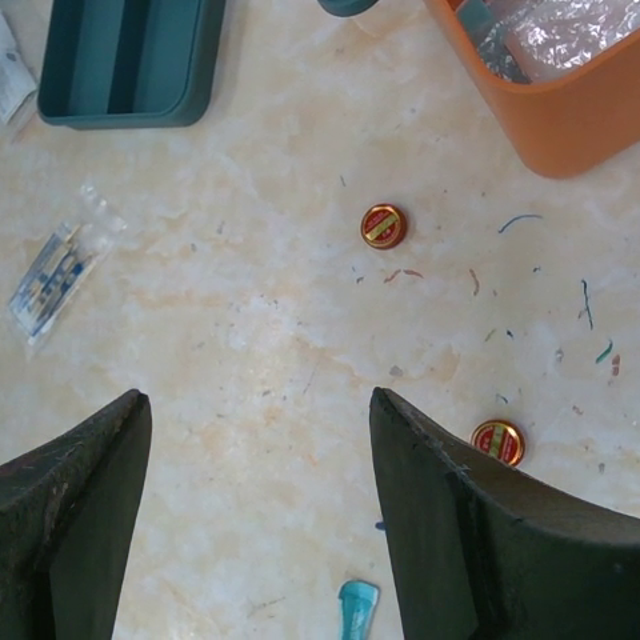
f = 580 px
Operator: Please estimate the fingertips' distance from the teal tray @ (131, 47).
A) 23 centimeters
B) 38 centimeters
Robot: B
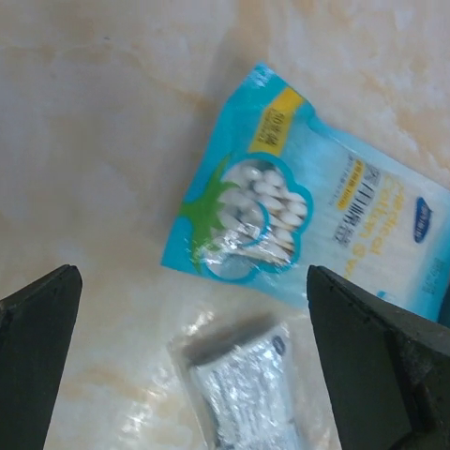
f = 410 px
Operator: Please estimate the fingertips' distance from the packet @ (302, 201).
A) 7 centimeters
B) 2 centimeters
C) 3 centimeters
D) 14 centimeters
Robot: A
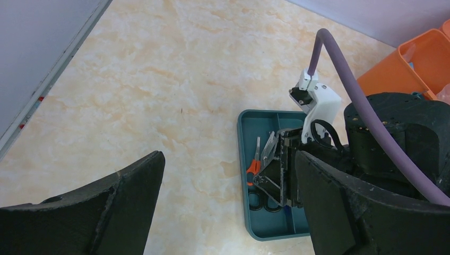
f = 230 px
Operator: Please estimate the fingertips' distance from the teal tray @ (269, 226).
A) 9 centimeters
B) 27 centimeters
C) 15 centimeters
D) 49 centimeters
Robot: B
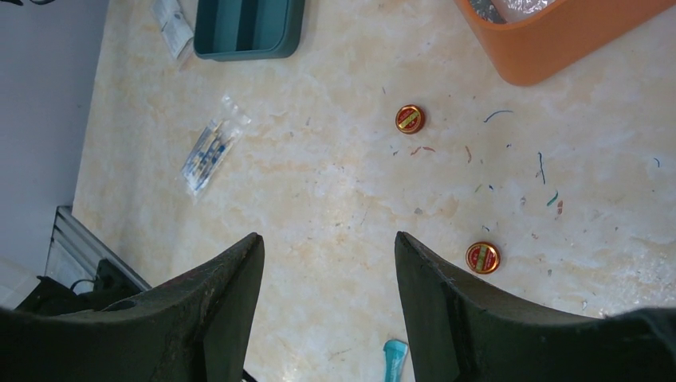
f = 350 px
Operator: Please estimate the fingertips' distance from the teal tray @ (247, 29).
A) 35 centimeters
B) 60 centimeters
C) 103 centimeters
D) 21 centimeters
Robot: A
